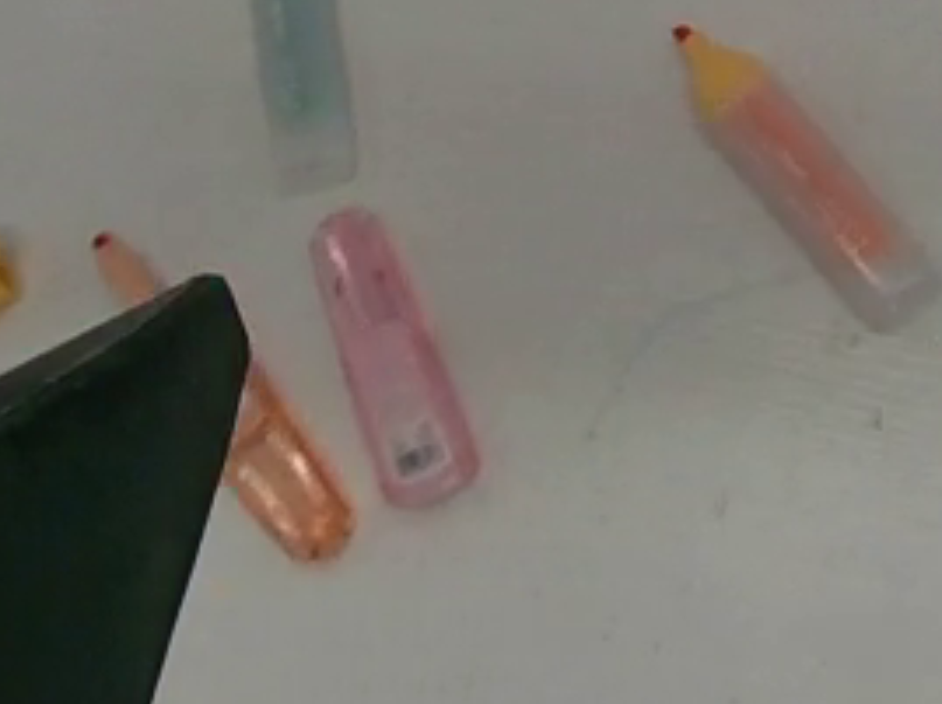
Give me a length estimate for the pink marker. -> 3 inches.
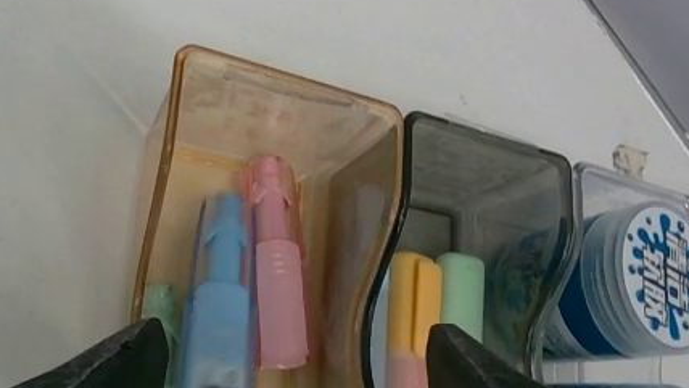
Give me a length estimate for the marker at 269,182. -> 3 inches.
